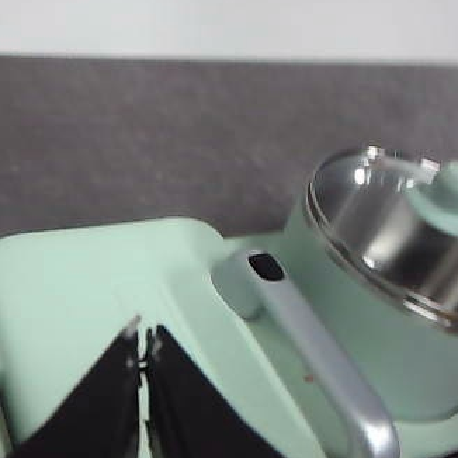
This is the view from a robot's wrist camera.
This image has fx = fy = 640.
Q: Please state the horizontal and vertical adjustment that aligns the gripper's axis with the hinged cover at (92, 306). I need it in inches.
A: Left: 1.2in and down: 4.4in.
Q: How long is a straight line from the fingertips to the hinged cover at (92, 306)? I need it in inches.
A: About 9.2in.
